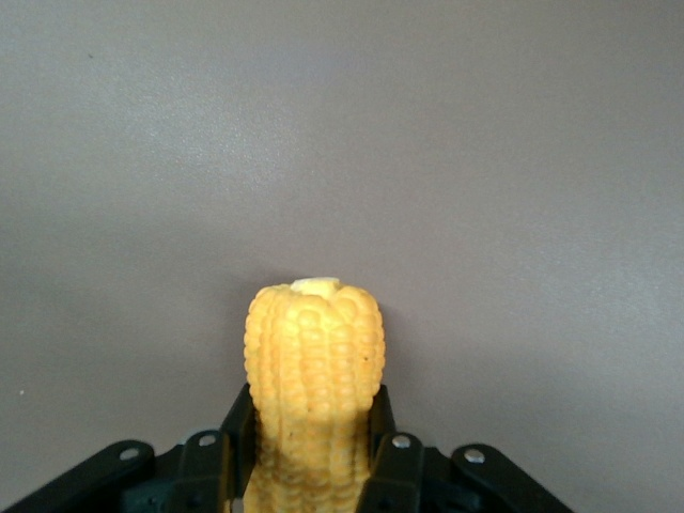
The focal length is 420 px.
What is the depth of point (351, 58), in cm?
17.2
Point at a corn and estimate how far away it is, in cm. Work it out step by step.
Location: (314, 336)
Endpoints: (251, 395), (373, 395)
Apparent size = 373 − 251 = 122 px
Physical size ≈ 4.1 cm
Depth = focal length × physical size ÷ apparent size = 420 × 4.1 ÷ 122 = 14.1 cm
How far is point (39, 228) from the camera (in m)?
0.17
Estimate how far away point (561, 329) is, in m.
0.17
